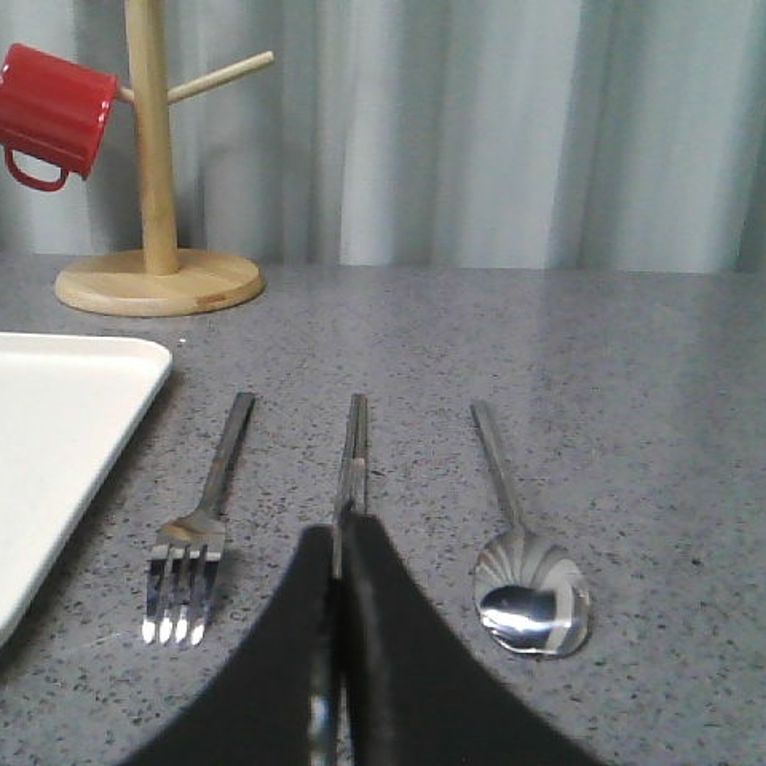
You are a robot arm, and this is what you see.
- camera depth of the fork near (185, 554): 10.3 inches
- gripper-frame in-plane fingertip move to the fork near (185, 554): 2.0 inches left, 3.2 inches down
